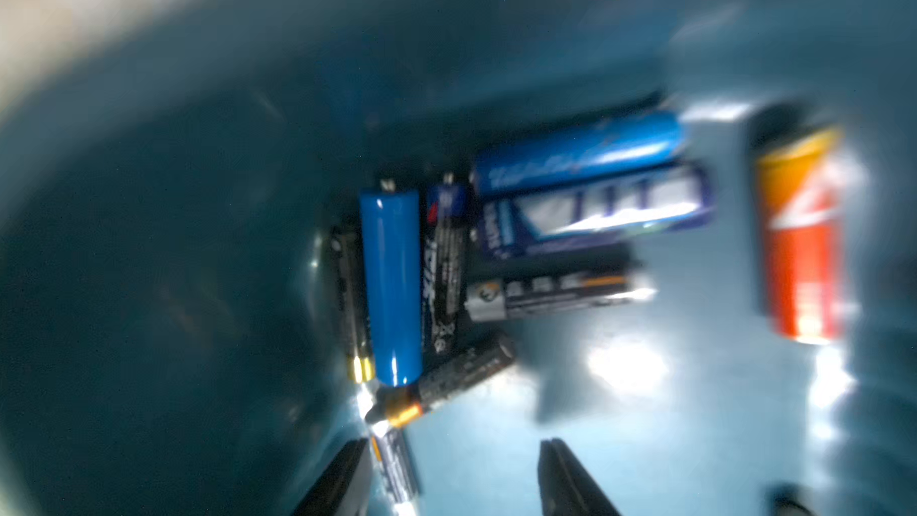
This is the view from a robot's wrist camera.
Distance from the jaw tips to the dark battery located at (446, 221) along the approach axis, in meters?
It's 0.01 m.

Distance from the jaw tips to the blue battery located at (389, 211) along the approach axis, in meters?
It's 0.01 m.

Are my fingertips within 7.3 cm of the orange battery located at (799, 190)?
no

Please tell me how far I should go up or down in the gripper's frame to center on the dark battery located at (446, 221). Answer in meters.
It's 0.06 m up.

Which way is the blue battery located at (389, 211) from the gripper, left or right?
Left, I think.

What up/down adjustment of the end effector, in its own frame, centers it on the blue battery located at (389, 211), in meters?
Move 0.06 m up.

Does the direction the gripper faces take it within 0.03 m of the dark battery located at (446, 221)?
no

